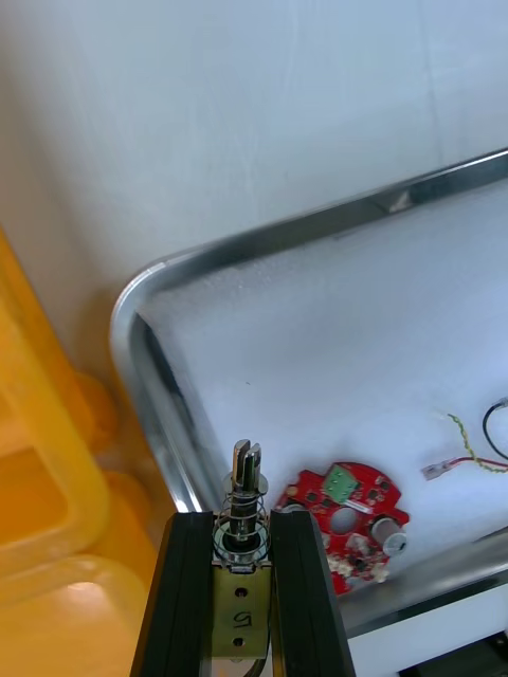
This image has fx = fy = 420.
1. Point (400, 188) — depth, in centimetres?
17.6 centimetres.
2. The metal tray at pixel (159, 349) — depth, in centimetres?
19.7 centimetres.
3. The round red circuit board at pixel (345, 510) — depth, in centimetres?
25.2 centimetres.
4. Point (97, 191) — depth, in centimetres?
18.7 centimetres.
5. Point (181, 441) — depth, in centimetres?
21.0 centimetres.
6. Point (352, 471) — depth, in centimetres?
24.5 centimetres.
